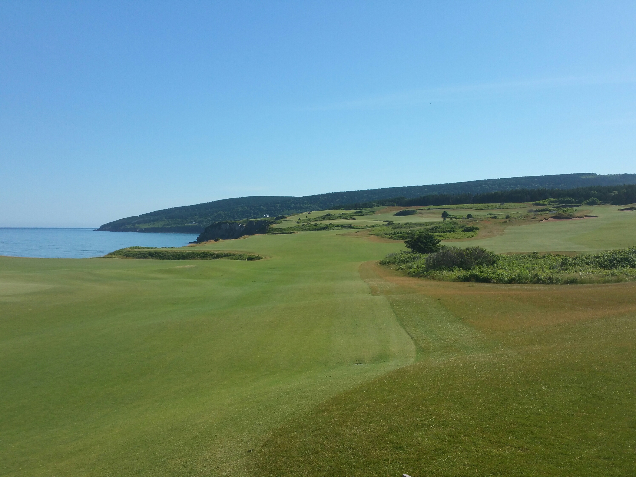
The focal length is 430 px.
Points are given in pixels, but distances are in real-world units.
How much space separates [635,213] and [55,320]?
84.2 m

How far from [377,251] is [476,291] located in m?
28.2

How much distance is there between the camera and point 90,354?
16.2 m

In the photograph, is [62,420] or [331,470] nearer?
[331,470]

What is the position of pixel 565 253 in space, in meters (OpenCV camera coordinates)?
(23.16, 1.42, 39.91)

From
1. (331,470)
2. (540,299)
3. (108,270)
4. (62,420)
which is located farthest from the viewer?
(108,270)

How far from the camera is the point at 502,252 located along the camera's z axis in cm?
4391

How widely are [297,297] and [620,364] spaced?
60.1ft

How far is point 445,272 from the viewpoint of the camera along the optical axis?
3366cm

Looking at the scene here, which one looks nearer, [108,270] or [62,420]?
[62,420]

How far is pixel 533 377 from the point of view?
10.3 m

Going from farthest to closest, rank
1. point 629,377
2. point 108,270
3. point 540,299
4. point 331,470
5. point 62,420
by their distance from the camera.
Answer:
point 108,270 > point 540,299 > point 62,420 > point 629,377 > point 331,470

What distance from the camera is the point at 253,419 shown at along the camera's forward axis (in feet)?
31.8

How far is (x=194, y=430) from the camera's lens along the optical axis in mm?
9531

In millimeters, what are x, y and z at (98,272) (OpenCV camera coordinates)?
(-16926, 2661, 32875)

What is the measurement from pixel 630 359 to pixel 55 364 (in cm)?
1795

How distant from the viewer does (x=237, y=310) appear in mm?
22828

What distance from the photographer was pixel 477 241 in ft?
181

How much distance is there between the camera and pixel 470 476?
21.7 ft

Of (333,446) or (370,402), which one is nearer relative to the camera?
(333,446)

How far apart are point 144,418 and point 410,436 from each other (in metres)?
7.10

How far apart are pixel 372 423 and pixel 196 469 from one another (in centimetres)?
343

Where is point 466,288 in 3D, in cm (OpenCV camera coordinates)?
(947, 320, 2711)
